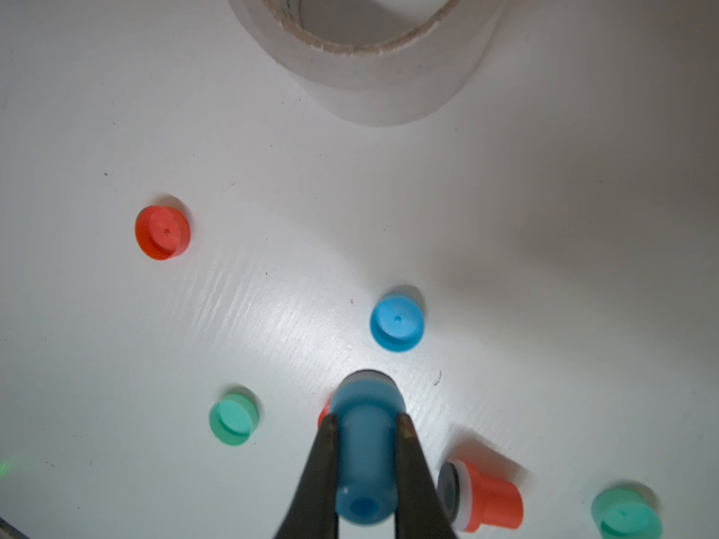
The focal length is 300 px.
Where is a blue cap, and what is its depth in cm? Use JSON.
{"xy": [396, 322], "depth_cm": 14.8}
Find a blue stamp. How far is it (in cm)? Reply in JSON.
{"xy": [363, 472], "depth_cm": 7.0}
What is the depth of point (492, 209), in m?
0.140
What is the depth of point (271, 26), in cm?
9.8
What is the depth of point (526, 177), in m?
0.136
